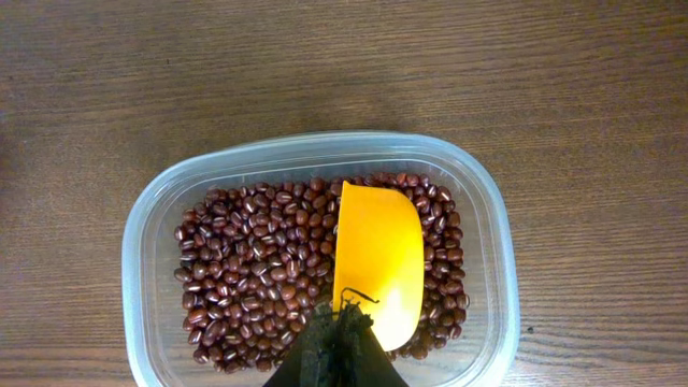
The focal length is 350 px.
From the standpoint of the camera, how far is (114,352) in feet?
0.708

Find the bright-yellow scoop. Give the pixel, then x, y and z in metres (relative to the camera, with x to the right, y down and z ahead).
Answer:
(375, 258), at (0.011, 0.021, 0.111)

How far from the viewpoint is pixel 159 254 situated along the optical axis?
0.155 m

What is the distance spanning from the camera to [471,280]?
0.160 m

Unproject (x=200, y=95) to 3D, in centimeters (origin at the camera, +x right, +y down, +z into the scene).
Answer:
(-9.1, -6.3, 22.5)

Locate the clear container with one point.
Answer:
(145, 247)

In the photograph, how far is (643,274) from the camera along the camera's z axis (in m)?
0.206

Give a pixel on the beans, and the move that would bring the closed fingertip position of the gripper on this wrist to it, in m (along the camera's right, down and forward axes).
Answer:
(258,268), offset (-0.040, 0.002, 0.075)

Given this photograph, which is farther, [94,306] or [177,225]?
[94,306]

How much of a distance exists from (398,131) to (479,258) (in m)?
0.098

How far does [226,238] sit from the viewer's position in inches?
6.75

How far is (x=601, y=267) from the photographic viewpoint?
207 mm

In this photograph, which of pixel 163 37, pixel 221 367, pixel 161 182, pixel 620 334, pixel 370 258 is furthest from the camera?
pixel 163 37

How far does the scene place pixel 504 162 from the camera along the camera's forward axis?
0.214m

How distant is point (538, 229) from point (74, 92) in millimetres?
309

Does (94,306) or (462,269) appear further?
(94,306)

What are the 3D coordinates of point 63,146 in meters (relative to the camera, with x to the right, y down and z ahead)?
(-0.182, -0.030, 0.227)

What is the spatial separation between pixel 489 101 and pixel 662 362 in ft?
0.600

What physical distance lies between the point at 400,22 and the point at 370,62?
0.109ft

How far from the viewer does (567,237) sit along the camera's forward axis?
8.24 inches
